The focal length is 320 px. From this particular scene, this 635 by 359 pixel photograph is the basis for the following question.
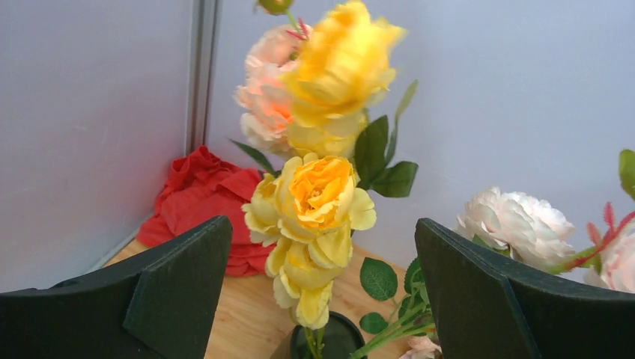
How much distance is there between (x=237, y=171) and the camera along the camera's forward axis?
635 mm

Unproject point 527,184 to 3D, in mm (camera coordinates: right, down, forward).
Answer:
(310, 2, 487)

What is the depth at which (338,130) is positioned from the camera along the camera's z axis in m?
0.17

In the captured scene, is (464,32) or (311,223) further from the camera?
(464,32)

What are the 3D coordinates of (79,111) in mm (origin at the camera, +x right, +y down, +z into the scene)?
(-282, -82, 368)

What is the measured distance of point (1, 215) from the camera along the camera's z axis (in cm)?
33.5

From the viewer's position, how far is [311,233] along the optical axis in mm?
160

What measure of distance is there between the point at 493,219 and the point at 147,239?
0.51m

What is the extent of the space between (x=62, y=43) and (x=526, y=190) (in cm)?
61.6

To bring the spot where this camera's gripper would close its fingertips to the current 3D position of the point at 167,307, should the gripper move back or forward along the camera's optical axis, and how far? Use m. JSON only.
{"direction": "back", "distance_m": 0.058}

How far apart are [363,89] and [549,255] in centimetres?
14.5

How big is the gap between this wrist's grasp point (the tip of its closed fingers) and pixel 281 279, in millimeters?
55

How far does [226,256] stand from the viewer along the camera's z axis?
0.469 feet

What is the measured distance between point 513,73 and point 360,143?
336 millimetres

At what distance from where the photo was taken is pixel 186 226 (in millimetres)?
498

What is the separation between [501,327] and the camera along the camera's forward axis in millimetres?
77

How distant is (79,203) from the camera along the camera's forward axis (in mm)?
425

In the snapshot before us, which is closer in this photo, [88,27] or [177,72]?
[88,27]

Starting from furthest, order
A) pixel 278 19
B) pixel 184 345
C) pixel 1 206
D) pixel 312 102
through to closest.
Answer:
pixel 278 19 → pixel 1 206 → pixel 312 102 → pixel 184 345

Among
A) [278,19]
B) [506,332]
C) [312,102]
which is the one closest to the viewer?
[506,332]

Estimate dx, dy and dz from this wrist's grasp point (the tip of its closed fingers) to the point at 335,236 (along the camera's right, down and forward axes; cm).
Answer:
(0.7, 1.0, 2.1)

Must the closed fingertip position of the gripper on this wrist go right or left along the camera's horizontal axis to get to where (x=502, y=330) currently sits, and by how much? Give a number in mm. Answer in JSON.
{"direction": "right", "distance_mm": 44}

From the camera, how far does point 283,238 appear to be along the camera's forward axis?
0.18m

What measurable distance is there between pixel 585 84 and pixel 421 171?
237mm

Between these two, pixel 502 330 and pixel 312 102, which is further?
pixel 312 102

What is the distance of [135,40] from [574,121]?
22.68 inches

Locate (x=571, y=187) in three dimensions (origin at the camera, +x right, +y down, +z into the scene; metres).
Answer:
(0.363, 0.007, 0.467)
